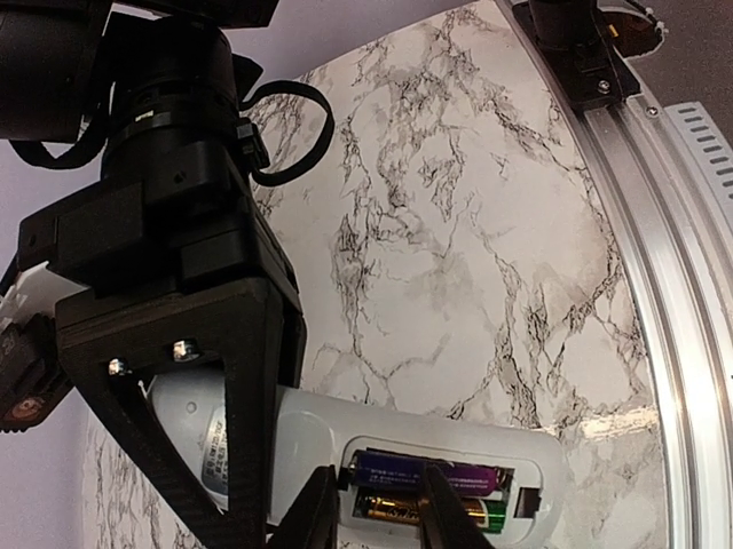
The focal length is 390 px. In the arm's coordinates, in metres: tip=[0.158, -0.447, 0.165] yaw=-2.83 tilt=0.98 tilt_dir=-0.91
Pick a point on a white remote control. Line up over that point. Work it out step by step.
White remote control: at (300, 440)
Going straight down, the gripper lands at: (385, 482)
Gap right in the picture ~ -0.020 m
Gap up in the picture ~ 0.012 m
Picture right, in the arm's axes = (cos(yaw), sin(yaw)) = (cos(-2.83), sin(-2.83)) = (-0.952, -0.307)
Picture up, in the arm's axes = (-sin(yaw), cos(yaw)) = (0.307, -0.952)
Move = gap right * picture right + gap up * picture up = -0.020 * (-0.952, -0.307) + 0.012 * (0.307, -0.952) = (0.023, -0.005) m
Goal = tip + move = (0.158, -0.447) + (0.023, -0.005) = (0.181, -0.452) m
Distance to move = sqrt(0.023**2 + (-0.005)**2) = 0.024 m
Lined up before moving (within 0.02 m)? 0.024 >= 0.02, so no
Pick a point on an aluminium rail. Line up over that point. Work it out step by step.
Aluminium rail: at (653, 263)
Going straight down, the gripper lands at: (385, 482)
Gap right in the picture ~ 0.129 m
Gap up in the picture ~ 0.110 m
Picture right, in the arm's axes = (cos(yaw), sin(yaw)) = (cos(-2.83), sin(-2.83)) = (-0.952, -0.307)
Picture up, in the arm's axes = (-sin(yaw), cos(yaw)) = (0.307, -0.952)
Move = gap right * picture right + gap up * picture up = 0.129 * (-0.952, -0.307) + 0.110 * (0.307, -0.952) = (-0.089, -0.144) m
Goal = tip + move = (0.158, -0.447) + (-0.089, -0.144) = (0.069, -0.591) m
Distance to move = sqrt((-0.089)**2 + (-0.144)**2) = 0.169 m
Lined up before moving (within 0.02 m)? 0.169 >= 0.02, so no
